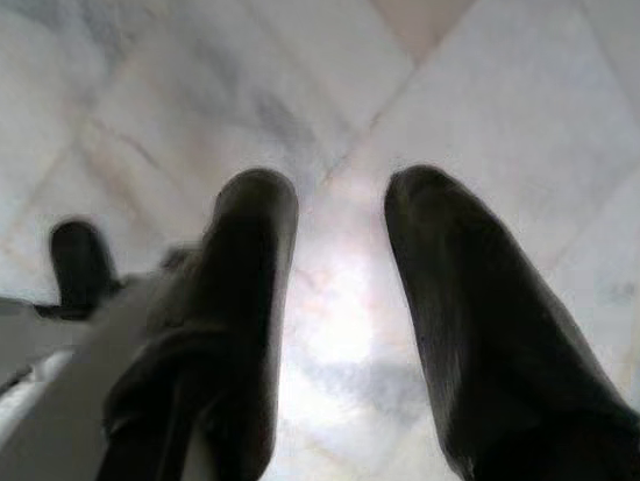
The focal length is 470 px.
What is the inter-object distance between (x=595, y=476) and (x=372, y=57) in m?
0.62

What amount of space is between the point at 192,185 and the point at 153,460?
554 mm

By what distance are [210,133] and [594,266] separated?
22.61 inches

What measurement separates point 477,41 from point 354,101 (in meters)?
0.20

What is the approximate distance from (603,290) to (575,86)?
0.983ft

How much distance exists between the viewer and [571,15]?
0.64m

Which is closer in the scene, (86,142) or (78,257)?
(78,257)

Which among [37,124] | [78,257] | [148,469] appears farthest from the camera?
[37,124]

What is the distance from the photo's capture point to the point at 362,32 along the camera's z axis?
2.019ft

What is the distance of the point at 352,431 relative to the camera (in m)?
0.65

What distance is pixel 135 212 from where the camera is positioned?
59.4 cm

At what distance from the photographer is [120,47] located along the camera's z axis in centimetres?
58.5

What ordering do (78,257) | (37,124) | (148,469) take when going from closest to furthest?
1. (148,469)
2. (78,257)
3. (37,124)

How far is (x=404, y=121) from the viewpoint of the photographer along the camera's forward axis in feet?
2.02

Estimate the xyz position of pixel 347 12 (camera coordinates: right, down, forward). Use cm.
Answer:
(3.6, -29.8, 61.1)

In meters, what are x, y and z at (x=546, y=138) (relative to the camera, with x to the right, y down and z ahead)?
(0.315, -0.143, 0.642)

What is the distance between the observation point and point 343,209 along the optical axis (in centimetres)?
61.9

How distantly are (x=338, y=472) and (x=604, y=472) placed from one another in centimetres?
66.9

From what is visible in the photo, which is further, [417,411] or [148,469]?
[417,411]

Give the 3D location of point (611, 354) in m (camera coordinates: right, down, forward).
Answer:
(0.444, 0.174, 0.694)

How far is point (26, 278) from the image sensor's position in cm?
59.3

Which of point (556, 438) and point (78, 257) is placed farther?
point (78, 257)

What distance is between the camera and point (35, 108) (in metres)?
0.57
